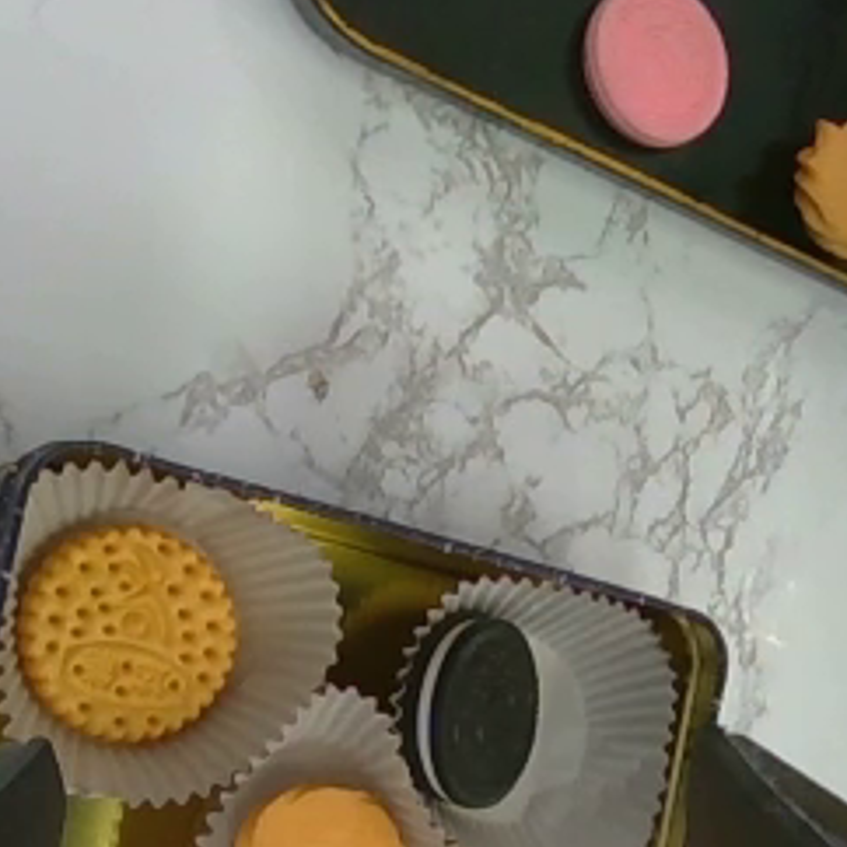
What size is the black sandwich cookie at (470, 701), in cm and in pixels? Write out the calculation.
Actual size ~ 4.5 cm
Edges: (470, 614), (470, 806)
Apparent size = 806 - 614 = 192 px
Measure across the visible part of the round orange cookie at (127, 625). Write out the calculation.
Actual size ~ 4.7 cm
Edges: (127, 526), (127, 743)
Apparent size = 743 - 526 = 217 px
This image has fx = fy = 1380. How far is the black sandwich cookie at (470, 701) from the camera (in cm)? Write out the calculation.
Distance from the camera = focal length * actual size / apparent size = 1380 * 4.5 / 192 = 32.3 cm
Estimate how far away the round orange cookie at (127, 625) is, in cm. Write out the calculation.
Distance from the camera = focal length * actual size / apparent size = 1380 * 4.7 / 217 = 29.9 cm
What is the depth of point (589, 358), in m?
0.372
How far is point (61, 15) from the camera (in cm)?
30.8
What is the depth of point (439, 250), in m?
0.351
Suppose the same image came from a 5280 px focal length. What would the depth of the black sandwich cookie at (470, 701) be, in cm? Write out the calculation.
Distance from the camera = focal length * actual size / apparent size = 5280 * 4.5 / 192 = 123.8 cm
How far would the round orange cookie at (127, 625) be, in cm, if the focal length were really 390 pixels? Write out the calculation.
Distance from the camera = focal length * actual size / apparent size = 390 * 4.7 / 217 = 8.4 cm
